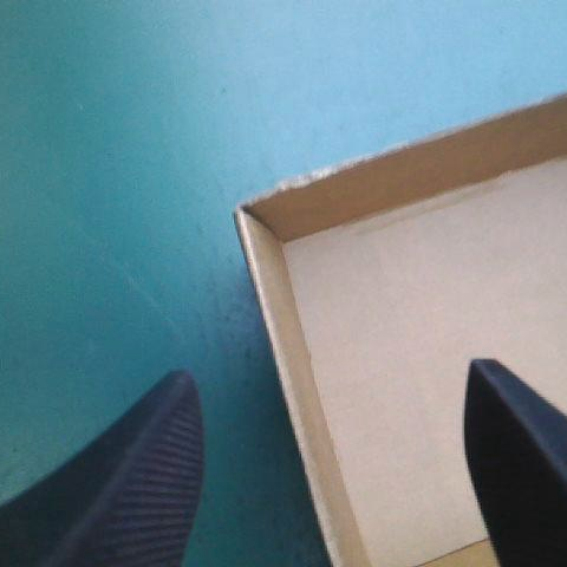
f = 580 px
<question>How far in front of the end effector tip, along its axis, is the box located at [534, 239] in cm? Digits only.</question>
<answer>21.0</answer>
<question>Camera view: the box located at [534, 239] left or right of the gripper?</question>
<answer>right</answer>
